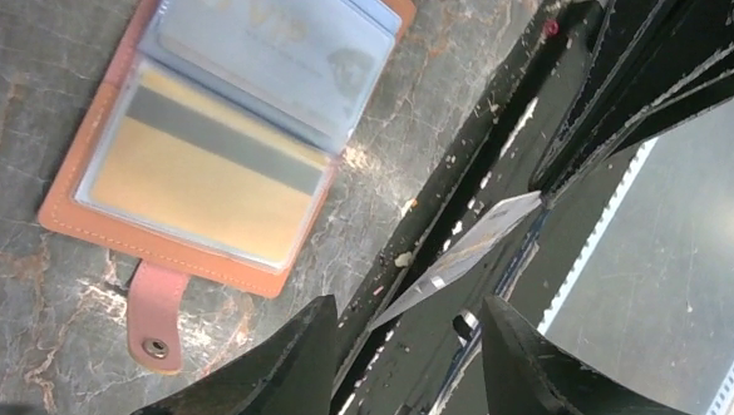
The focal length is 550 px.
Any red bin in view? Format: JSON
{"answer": false}
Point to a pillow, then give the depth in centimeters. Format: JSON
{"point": null, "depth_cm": null}
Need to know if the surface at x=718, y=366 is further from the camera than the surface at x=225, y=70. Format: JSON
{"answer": true}
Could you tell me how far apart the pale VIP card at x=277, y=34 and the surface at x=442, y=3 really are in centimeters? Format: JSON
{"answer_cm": 9.6}
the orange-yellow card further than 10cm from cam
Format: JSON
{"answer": true}
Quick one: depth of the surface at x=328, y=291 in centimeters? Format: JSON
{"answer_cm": 28.4}
